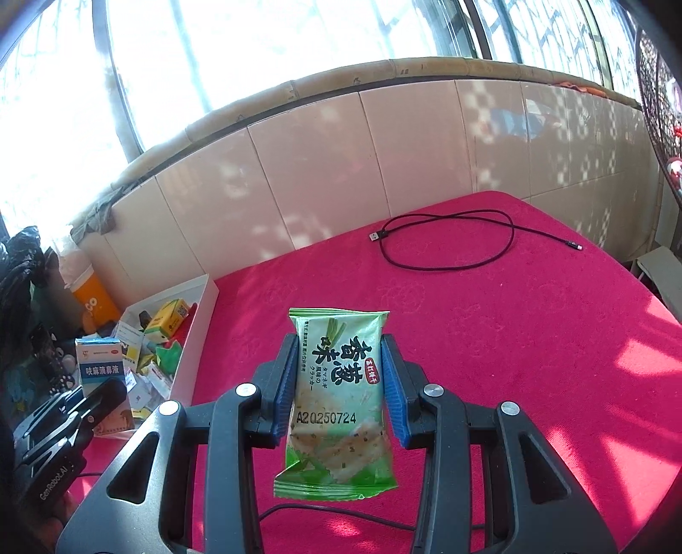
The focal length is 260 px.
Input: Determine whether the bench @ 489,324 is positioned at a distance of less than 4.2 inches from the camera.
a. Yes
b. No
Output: b
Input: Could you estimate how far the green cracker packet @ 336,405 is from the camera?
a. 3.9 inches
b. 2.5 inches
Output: a
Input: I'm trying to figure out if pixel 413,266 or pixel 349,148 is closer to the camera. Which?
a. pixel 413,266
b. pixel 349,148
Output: a
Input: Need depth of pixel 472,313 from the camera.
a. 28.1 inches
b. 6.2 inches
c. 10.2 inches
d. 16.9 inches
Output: c
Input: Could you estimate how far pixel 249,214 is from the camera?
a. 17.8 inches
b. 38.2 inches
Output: a
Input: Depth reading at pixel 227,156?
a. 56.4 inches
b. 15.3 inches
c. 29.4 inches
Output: b
